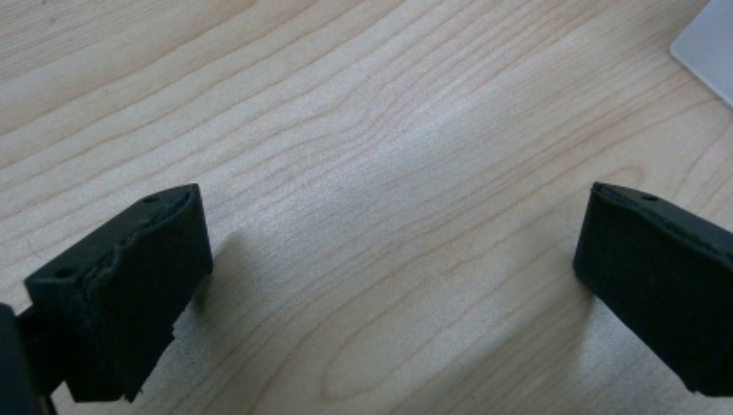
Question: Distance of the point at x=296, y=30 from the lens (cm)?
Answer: 12.8 centimetres

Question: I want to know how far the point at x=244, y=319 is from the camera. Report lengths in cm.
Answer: 9.2 centimetres

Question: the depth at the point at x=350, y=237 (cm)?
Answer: 10.0 centimetres

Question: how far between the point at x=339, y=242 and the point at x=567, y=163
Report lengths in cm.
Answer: 7.1 centimetres

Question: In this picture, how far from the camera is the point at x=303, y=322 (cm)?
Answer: 9.2 centimetres

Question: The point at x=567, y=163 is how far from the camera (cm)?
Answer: 11.0 centimetres

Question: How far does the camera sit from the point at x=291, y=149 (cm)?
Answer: 11.0 centimetres

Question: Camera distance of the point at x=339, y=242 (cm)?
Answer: 10.0 centimetres

